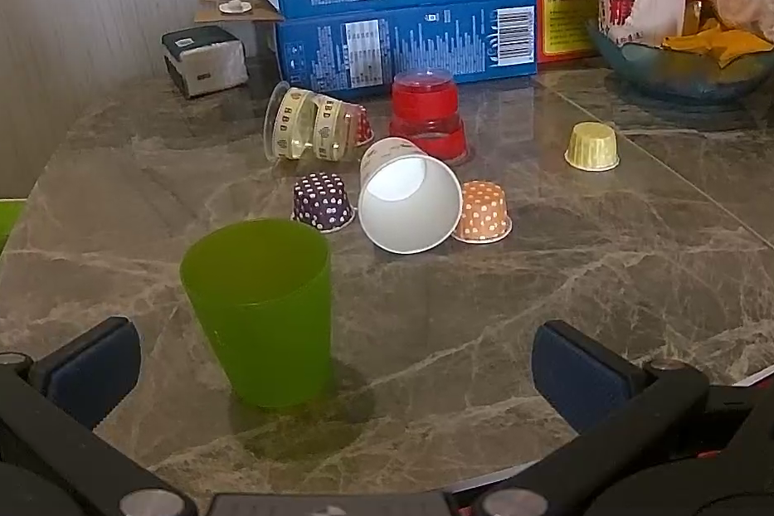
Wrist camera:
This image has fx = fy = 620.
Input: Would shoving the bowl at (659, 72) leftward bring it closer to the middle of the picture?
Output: Yes
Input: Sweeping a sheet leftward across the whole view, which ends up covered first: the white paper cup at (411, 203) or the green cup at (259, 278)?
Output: The white paper cup
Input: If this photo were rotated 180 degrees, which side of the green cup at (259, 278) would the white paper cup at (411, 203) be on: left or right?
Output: Left
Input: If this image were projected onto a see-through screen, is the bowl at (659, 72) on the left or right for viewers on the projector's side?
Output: Right
